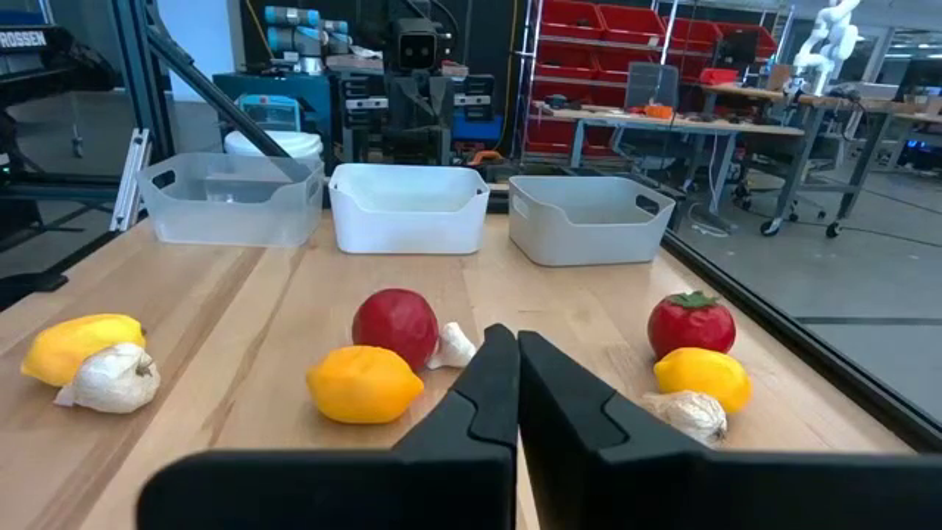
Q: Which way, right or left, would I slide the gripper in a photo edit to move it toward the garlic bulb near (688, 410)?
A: right
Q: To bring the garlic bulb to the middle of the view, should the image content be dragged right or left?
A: left
